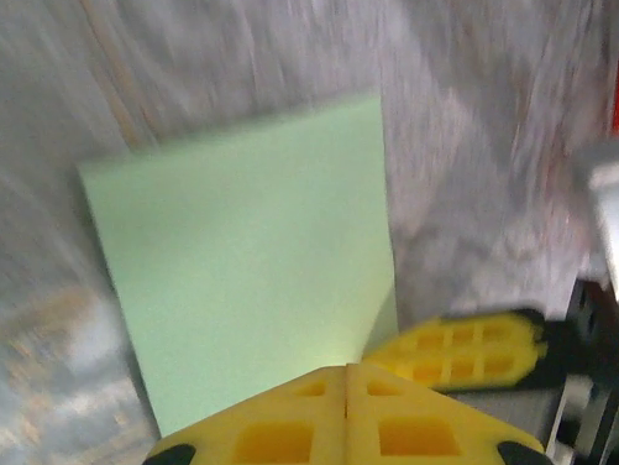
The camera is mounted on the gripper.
**Depth reading at the point at (57, 14) (inches)? Round it. Digits only.**
4

**Out of the point at (202, 62) and the point at (251, 322), which is closer in?**
point at (202, 62)

**Quick one: depth of the point at (138, 15) (inches)? Round it. Digits only.**
4

**checking depth order, the point at (361, 199) or the point at (17, 392) nearer the camera?**
point at (17, 392)

**From this vantage point, how far off is the point at (442, 246) (inches)? Round it. Digits only.**
8

